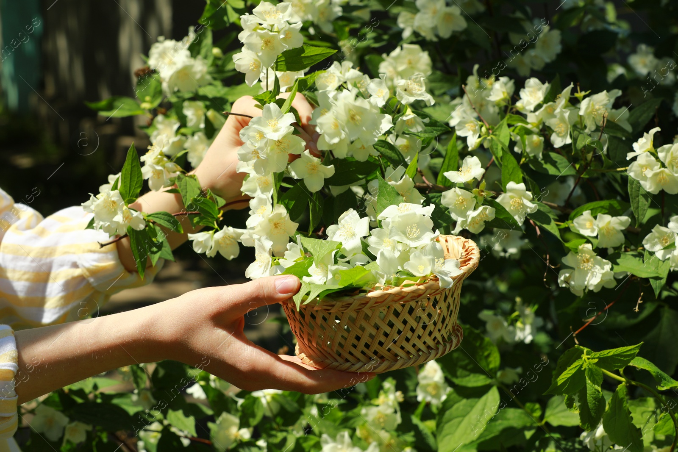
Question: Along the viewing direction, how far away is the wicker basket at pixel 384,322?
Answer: Estimated at 65.8 centimeters.

